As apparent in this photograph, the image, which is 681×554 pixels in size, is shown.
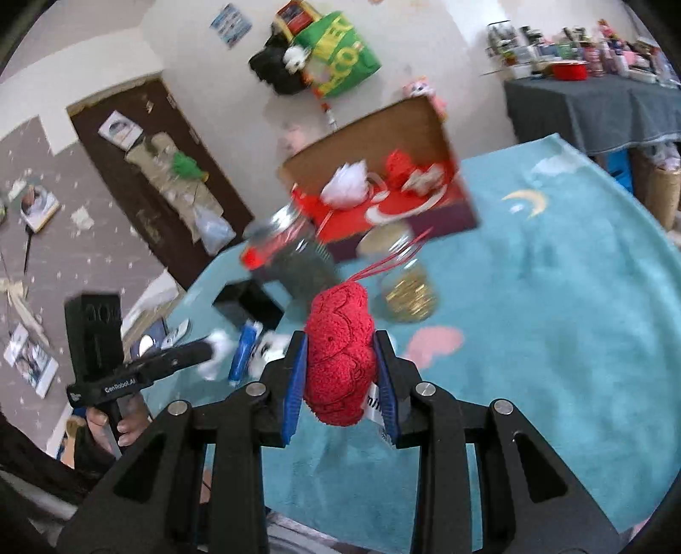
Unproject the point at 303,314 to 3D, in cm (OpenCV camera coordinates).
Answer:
(-4.2, 5.2, 31.4)

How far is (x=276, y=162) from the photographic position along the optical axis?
61.06 inches

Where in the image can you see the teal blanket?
[553, 341]

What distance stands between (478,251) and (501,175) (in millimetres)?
177

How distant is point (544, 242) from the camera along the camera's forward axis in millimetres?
191

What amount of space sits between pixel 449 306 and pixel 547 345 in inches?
3.71

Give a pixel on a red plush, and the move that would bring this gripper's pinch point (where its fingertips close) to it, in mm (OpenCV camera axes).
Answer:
[341,354], offset (0, -2, -22)

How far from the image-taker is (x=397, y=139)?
0.45 m

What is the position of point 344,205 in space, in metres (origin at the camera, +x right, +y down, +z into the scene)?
(0.012, -0.123, 0.480)

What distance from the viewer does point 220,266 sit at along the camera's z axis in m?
0.71

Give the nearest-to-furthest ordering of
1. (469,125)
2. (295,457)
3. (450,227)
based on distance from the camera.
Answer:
(295,457)
(450,227)
(469,125)

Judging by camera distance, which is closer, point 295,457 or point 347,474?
point 347,474

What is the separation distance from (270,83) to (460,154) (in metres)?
1.04

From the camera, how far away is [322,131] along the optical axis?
1.33 meters

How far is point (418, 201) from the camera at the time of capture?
373 millimetres

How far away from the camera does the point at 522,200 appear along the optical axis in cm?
25.2

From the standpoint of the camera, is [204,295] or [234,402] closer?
[234,402]

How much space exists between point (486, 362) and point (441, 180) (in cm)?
28.4

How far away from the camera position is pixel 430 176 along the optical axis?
1.126 ft
